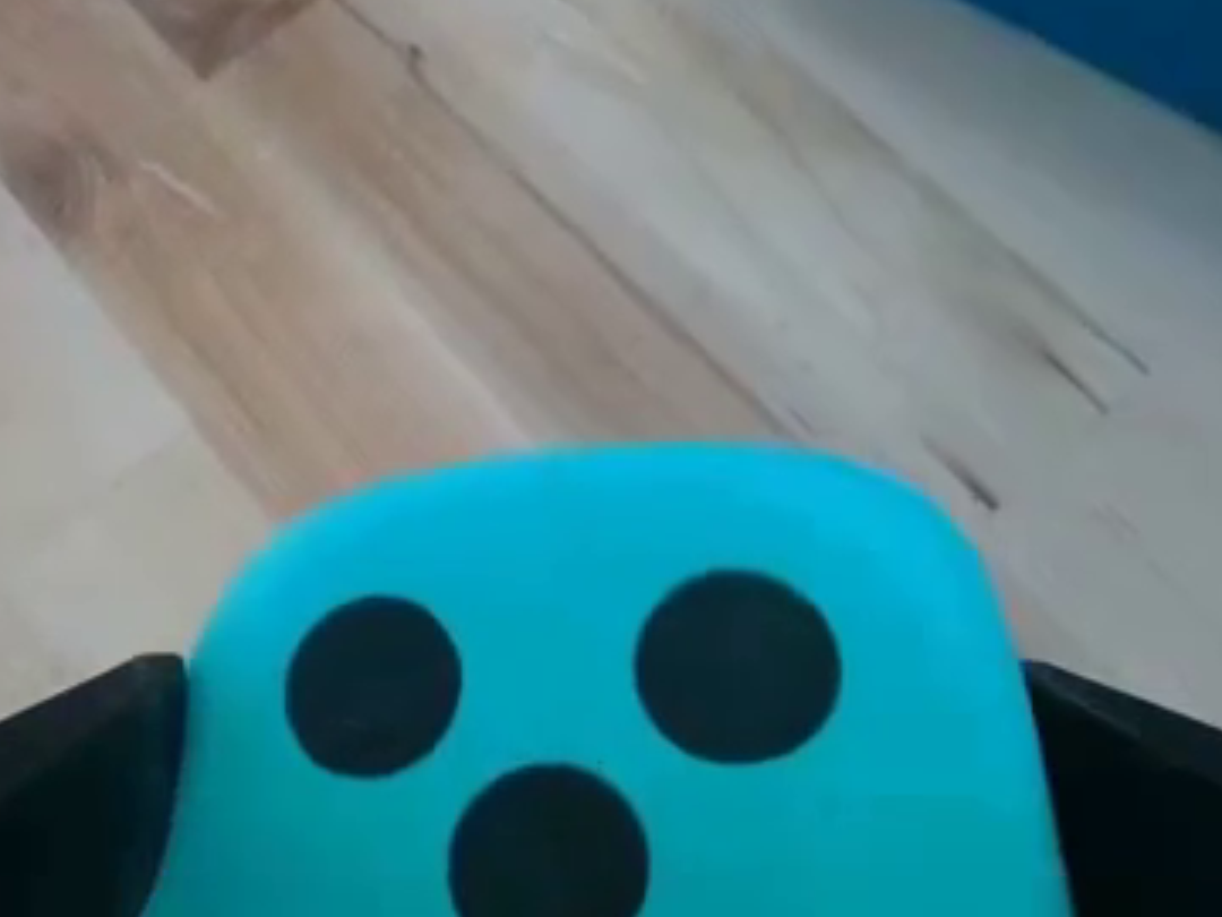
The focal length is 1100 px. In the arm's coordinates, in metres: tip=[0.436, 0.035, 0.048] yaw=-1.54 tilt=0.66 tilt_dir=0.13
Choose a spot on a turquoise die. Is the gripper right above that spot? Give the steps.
Turquoise die: pixel (612, 786)
Going straight down, the gripper lands at: (596, 701)
Error right in the picture ≈ 0.002 m
Error up in the picture ≈ -0.009 m
Picture right, in the arm's axes = (cos(yaw), sin(yaw)) = (cos(-1.54), sin(-1.54)) = (0.031, -1.000)
Picture up, in the arm's axes = (-sin(yaw), cos(yaw)) = (1.000, 0.031)
Move = error right × picture right + error up × picture up = 0.002 × (0.031, -1.000) + (-0.009) × (1.000, 0.031) = (-0.009, -0.002) m
New position = tip + move = (0.436, 0.035) + (-0.009, -0.002) = (0.427, 0.033) m
Distance to move = √((-0.009)² + (-0.002)²) = 0.009 m
Lined up (within 0.02 m)? 0.009 < 0.02, so yes
